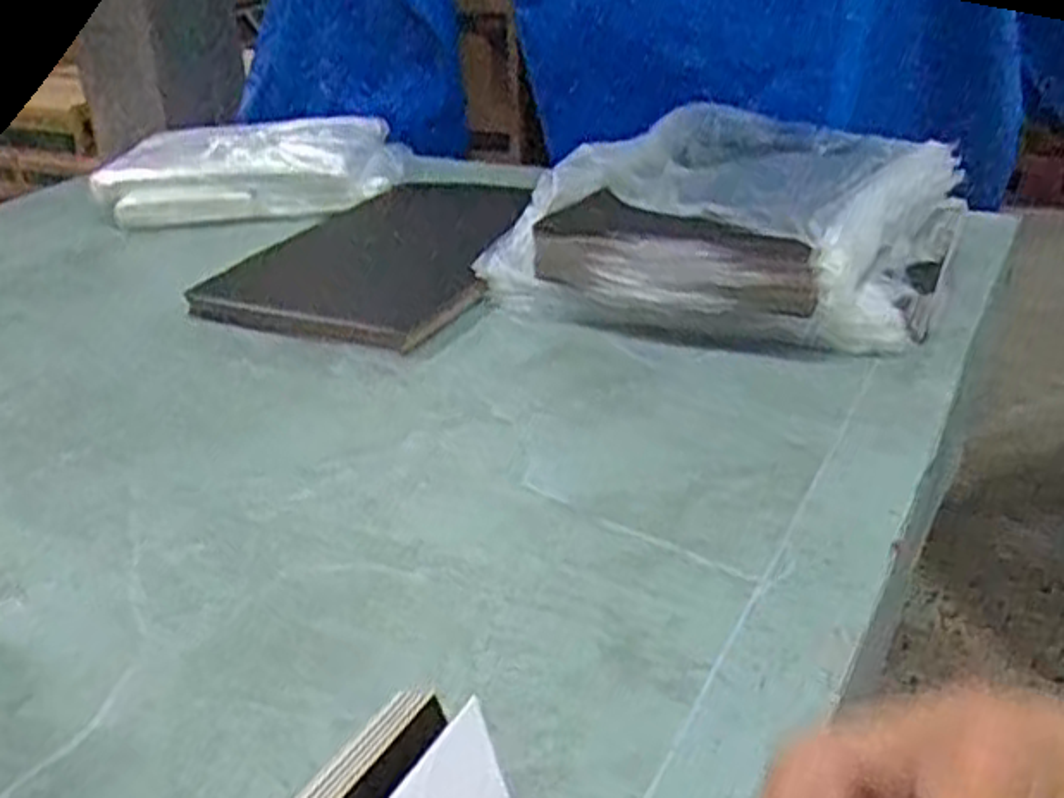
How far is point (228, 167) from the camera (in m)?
1.327
